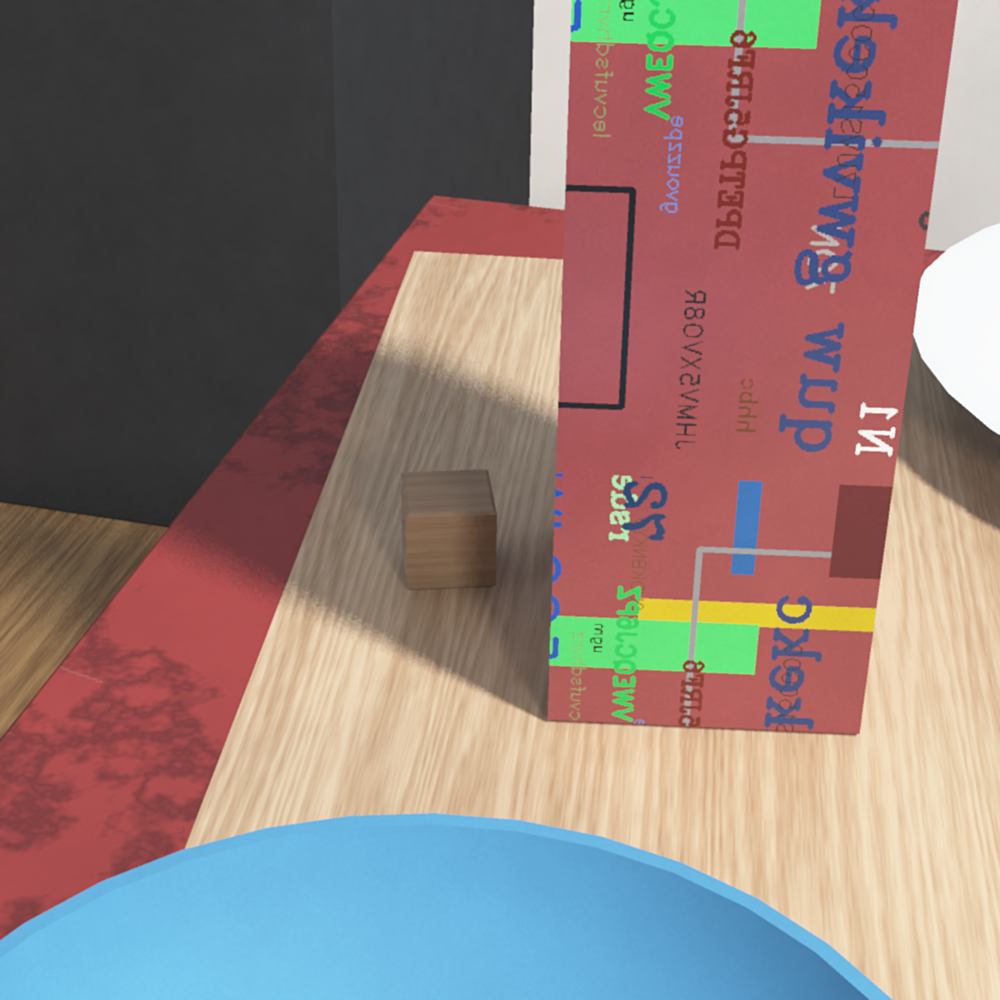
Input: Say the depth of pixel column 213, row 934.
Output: 318 mm
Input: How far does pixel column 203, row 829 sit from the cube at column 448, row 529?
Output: 101 mm
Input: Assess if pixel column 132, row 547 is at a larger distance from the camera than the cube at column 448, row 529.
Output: yes
